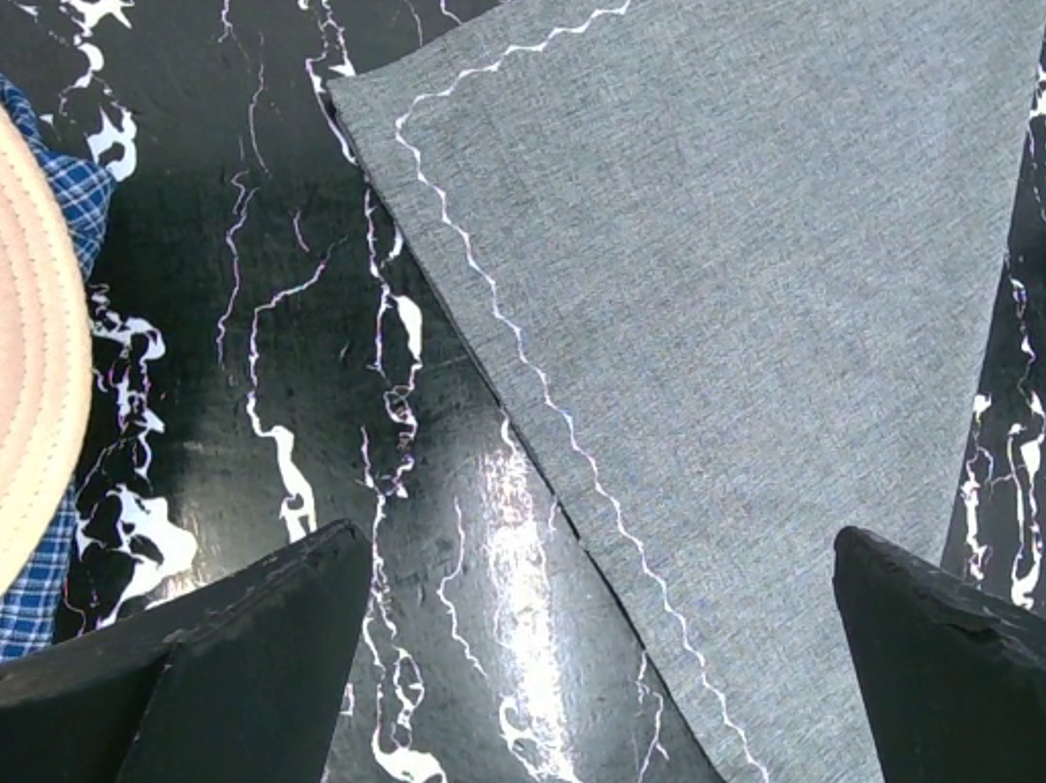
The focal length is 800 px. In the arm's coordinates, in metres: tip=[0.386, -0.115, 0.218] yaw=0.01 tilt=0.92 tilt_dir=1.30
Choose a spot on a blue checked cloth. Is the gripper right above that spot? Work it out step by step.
Blue checked cloth: pixel (17, 624)
Going straight down, the gripper lands at: (446, 481)
Offset right in the image ≈ -0.125 m
Offset up in the image ≈ -0.032 m
Image right, in the arm's axes = (cos(yaw), sin(yaw)) = (cos(0.01), sin(0.01)) = (1.000, 0.010)
Image up, in the arm's axes = (-sin(yaw), cos(yaw)) = (-0.010, 1.000)
Move = offset right * image right + offset up * image up = -0.125 * (1.000, 0.010) + (-0.032) * (-0.010, 1.000) = (-0.125, -0.033) m
Target = tip + move = (0.386, -0.115) + (-0.125, -0.033) = (0.261, -0.148) m
Length of the move = sqrt((-0.125)^2 + (-0.033)^2) = 0.129 m
Lined up (within 0.02 m)? 0.129 >= 0.02, so no
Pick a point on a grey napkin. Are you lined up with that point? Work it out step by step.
Grey napkin: pixel (698, 186)
Going straight down, the gripper lands at: (446, 481)
Offset right in the image ≈ 0.114 m
Offset up in the image ≈ 0.138 m
Image right, in the arm's axes = (cos(yaw), sin(yaw)) = (cos(0.01), sin(0.01)) = (1.000, 0.010)
Image up, in the arm's axes = (-sin(yaw), cos(yaw)) = (-0.010, 1.000)
Move = offset right * image right + offset up * image up = 0.114 * (1.000, 0.010) + 0.138 * (-0.010, 1.000) = (0.113, 0.139) m
Target = tip + move = (0.386, -0.115) + (0.113, 0.139) = (0.499, 0.024) m
Length of the move = sqrt(0.113^2 + 0.139^2) = 0.179 m
Lined up (within 0.02 m)? 0.179 >= 0.02, so no
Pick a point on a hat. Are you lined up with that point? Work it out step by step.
Hat: pixel (27, 353)
Going straight down, the gripper lands at: (446, 481)
Offset right in the image ≈ -0.120 m
Offset up in the image ≈ 0.038 m
Image right, in the arm's axes = (cos(yaw), sin(yaw)) = (cos(0.01), sin(0.01)) = (1.000, 0.010)
Image up, in the arm's axes = (-sin(yaw), cos(yaw)) = (-0.010, 1.000)
Move = offset right * image right + offset up * image up = -0.120 * (1.000, 0.010) + 0.038 * (-0.010, 1.000) = (-0.120, 0.037) m
Target = tip + move = (0.386, -0.115) + (-0.120, 0.037) = (0.266, -0.078) m
Length of the move = sqrt((-0.120)^2 + 0.037^2) = 0.126 m
Lined up (within 0.02 m)? 0.126 >= 0.02, so no
